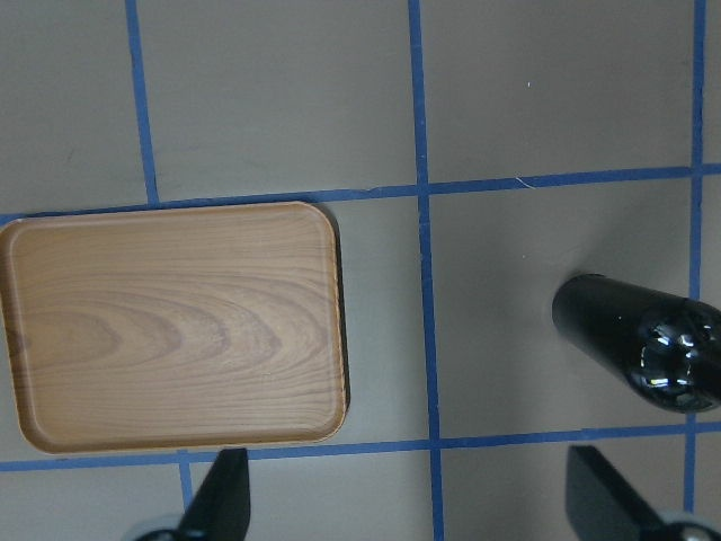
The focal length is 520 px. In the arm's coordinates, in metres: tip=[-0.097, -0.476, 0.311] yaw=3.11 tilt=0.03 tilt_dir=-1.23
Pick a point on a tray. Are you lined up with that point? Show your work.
Tray: at (181, 327)
Where the gripper would land: (383, 304)
Offset right in the picture ≈ -0.188 m
Offset up in the picture ≈ -0.018 m
Picture right, in the arm's axes = (cos(yaw), sin(yaw)) = (cos(3.11), sin(3.11)) = (-1.000, 0.032)
Picture up, in the arm's axes = (-sin(yaw), cos(yaw)) = (-0.032, -1.000)
Move = offset right * picture right + offset up * picture up = -0.188 * (-1.000, 0.032) + (-0.018) * (-0.032, -1.000) = (0.189, 0.012) m
New position = tip + move = (-0.097, -0.476) + (0.189, 0.012) = (0.092, -0.464) m
Distance to move = sqrt(0.189^2 + 0.012^2) = 0.189 m
Lined up (within 0.02 m)? 0.189 >= 0.02, so no
